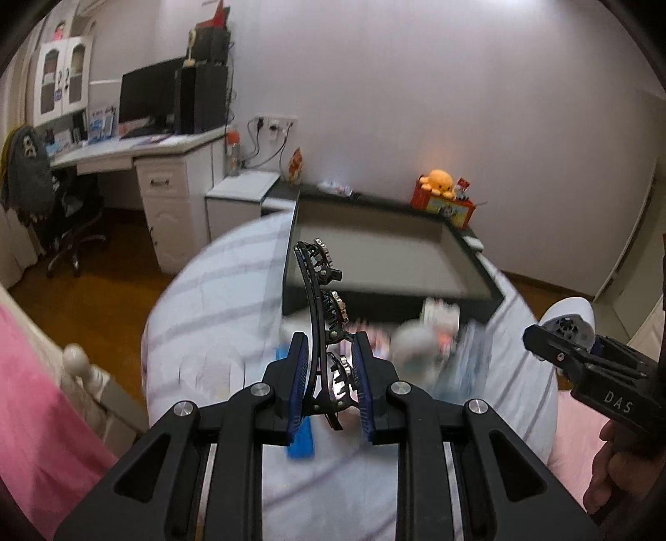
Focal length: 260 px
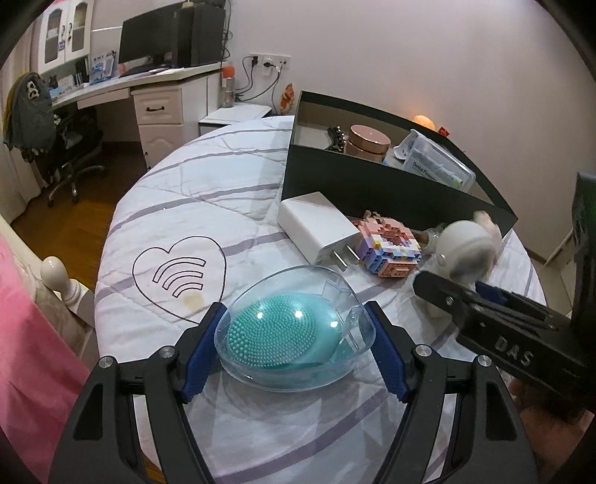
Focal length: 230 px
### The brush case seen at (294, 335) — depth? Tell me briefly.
9 centimeters or so.

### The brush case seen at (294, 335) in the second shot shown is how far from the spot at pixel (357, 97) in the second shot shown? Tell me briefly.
142 centimeters

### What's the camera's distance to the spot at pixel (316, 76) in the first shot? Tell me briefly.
106 centimeters from the camera.

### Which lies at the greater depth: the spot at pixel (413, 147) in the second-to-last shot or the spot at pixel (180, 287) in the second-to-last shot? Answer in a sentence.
That would be the spot at pixel (413, 147) in the second-to-last shot.

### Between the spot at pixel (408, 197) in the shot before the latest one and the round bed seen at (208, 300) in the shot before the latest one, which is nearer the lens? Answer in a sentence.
The round bed seen at (208, 300) in the shot before the latest one is in front.

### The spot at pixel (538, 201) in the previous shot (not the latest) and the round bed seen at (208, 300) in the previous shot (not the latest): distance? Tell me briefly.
That's roughly 204 centimeters.

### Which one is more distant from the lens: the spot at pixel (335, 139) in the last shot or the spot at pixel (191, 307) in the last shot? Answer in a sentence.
The spot at pixel (335, 139) in the last shot is further.

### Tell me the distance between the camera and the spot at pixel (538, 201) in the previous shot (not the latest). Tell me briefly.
Around 132 centimeters.

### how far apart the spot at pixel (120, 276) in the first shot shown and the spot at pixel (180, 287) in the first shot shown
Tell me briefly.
136 centimeters

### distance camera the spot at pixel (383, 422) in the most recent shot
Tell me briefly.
Approximately 9 centimeters.

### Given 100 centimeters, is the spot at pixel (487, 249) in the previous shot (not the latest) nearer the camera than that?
no

